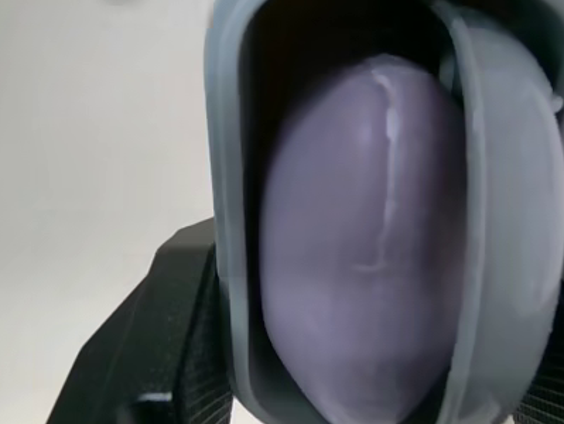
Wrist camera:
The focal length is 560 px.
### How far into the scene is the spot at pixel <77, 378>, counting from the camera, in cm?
6.2 centimeters.

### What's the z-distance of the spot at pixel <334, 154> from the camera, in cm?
5.6 centimeters.

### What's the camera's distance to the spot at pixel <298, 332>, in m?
0.062 meters.

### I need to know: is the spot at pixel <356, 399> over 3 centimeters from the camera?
Yes.

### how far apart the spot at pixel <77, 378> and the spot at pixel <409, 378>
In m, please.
0.036 meters.

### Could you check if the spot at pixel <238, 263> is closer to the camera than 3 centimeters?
No.

